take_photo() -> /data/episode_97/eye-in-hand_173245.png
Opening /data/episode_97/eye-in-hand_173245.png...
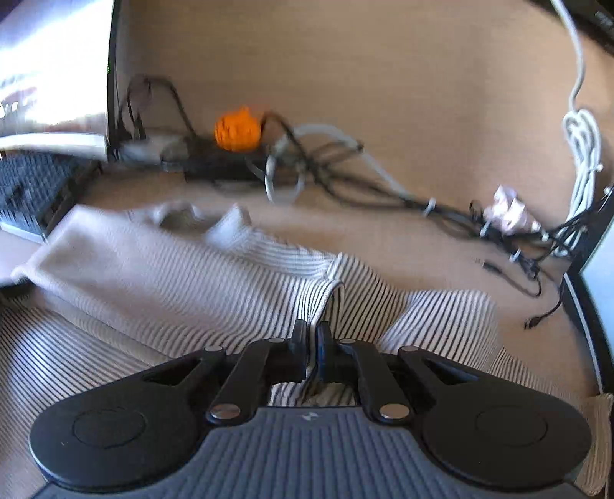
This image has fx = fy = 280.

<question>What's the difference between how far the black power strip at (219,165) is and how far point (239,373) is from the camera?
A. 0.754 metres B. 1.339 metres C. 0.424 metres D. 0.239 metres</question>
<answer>D</answer>
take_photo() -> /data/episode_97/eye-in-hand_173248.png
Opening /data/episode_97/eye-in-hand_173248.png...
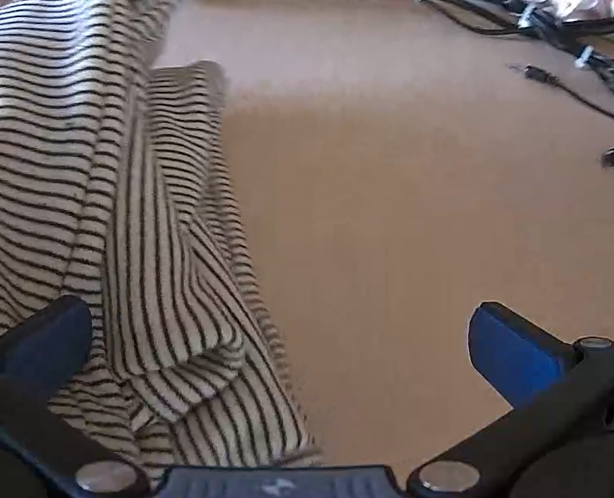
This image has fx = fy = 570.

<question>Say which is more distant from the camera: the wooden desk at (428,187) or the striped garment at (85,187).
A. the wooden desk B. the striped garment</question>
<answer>A</answer>
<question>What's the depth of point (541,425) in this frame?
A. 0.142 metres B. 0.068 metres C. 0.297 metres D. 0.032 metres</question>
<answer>B</answer>
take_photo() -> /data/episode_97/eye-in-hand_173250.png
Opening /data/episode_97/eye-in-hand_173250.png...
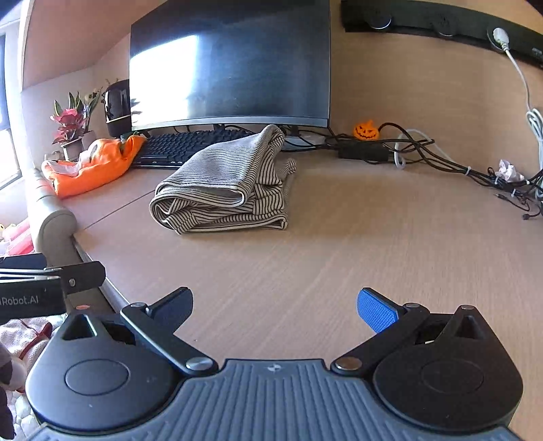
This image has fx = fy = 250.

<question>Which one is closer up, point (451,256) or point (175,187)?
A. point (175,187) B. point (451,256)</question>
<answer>B</answer>
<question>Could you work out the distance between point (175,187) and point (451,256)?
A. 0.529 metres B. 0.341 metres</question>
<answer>B</answer>
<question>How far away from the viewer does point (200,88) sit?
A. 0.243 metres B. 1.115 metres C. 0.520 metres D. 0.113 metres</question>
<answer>C</answer>
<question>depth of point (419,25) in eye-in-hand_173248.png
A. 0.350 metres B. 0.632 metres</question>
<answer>A</answer>
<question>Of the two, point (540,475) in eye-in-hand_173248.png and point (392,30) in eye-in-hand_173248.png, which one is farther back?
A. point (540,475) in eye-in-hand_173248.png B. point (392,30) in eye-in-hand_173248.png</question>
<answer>B</answer>
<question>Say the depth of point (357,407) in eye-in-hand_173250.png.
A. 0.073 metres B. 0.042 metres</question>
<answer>B</answer>
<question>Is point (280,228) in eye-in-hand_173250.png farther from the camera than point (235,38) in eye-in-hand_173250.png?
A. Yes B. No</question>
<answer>B</answer>
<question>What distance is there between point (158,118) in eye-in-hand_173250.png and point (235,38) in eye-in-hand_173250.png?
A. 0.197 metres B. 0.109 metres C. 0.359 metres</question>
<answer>C</answer>
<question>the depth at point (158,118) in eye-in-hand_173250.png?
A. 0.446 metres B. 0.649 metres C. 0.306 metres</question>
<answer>B</answer>
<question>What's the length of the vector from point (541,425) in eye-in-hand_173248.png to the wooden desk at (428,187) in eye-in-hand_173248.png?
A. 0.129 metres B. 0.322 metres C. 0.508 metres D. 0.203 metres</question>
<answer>D</answer>
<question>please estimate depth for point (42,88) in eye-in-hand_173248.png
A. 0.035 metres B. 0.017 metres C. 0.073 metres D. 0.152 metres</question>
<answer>D</answer>
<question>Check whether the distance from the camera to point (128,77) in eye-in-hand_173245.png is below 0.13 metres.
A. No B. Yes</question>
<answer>A</answer>
